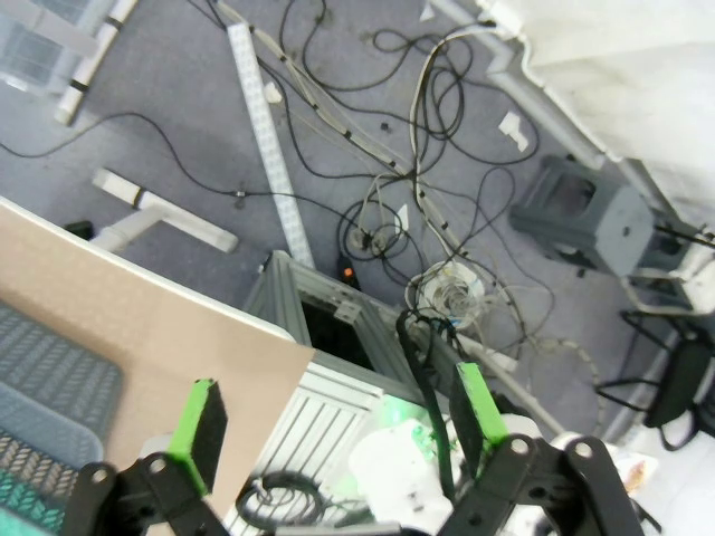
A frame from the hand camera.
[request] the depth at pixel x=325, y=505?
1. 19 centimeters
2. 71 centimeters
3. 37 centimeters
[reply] 2.
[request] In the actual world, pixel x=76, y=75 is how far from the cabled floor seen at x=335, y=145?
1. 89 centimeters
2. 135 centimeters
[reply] 1.
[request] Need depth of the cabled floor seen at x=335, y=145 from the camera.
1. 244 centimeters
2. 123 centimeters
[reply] 2.
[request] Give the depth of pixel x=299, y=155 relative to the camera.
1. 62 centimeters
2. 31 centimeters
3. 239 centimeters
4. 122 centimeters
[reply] 4.
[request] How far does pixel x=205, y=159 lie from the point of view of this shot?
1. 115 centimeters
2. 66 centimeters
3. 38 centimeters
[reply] 1.
